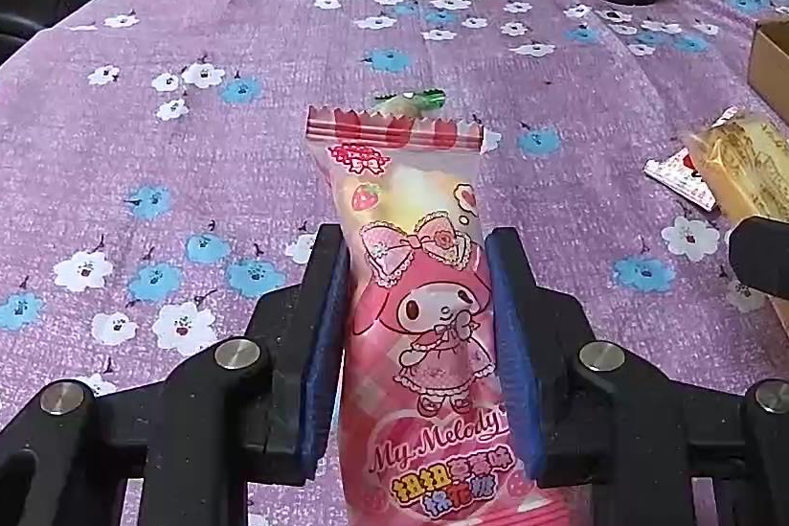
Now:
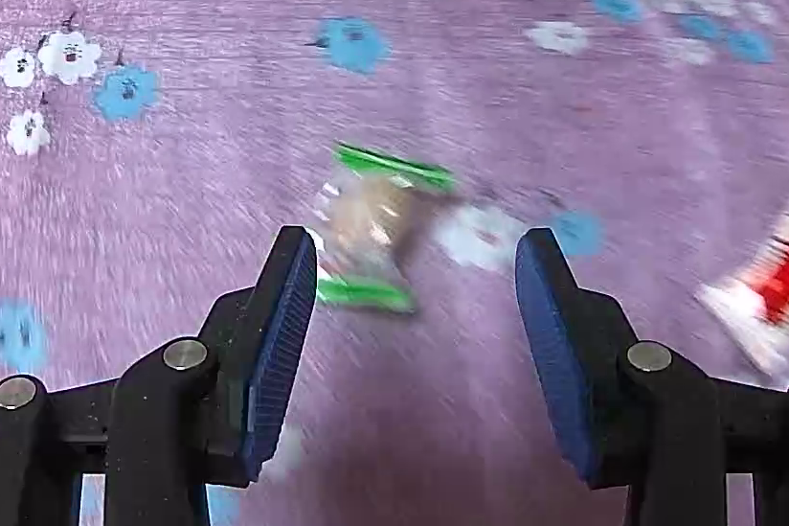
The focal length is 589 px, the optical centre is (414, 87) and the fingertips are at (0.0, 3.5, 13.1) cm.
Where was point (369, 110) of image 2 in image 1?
[399, 88]
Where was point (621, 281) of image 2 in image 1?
[580, 165]
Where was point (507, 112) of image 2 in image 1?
[492, 84]
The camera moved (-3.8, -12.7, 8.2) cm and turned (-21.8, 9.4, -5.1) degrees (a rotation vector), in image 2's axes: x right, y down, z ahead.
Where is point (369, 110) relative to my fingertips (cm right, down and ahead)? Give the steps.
Same point in image 1: (399, 88)
Lens distortion: small
With the camera's turn undone = (399, 88) rotated by (21.8, -9.4, 5.1) degrees = (306, -156)
Disparity in y = -156 − 110 = -266 px
Pixels from centre = -156 − 87 = -243 px
Depth = (focal length × move down − pixels from centre × move ahead) / disparity = (589 × (-12.7) − (-243) × 8.2) / (-266) = (-7480.3 − (-1992.6)) / (-266) = -5487.7 / (-266) = 20.6 cm
Right of the camera = (x − centre x) × depth / focal length = (369 − 414) × 20.6 / 589 = -1.6 cm
Down from the camera = (y − centre y) × depth / focal length = (110 − 87) × 20.6 / 589 = 0.8 cm
From the fingertips = (right, down, depth) − fingertips = (-1.6, 0.8, 20.6) − (0.0, 3.5, 13.1) = (-1.6, -2.7, 7.5) cm
If I closed now, would that point be between the fingertips? no
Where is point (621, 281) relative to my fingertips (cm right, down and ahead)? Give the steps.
Same point in image 1: (580, 165)
Lens distortion: large, but it has little effect on this depth
With the camera's turn undone = (580, 165) rotated by (21.8, -9.4, 5.1) degrees = (483, -52)
Disparity in y = -52 − 281 = -333 px
Pixels from centre = -52 − 87 = -139 px
Depth = (focal length × move down − pixels from centre × move ahead) / disparity = (589 × (-12.7) − (-139) × 8.2) / (-333) = (-7480.3 − (-1139.8)) / (-333) = -6340.5 / (-333) = 19.0 cm
Right of the camera ≈ 7.3 cm
Down from the camera ≈ 6.8 cm
From the fingertips = (right, down, depth) − fingertips = (7.3, 6.8, 19.0) − (0.0, 3.5, 13.1) = (7.3, 3.3, 5.9) cm
If I closed now, would that point be between the fingertips? no
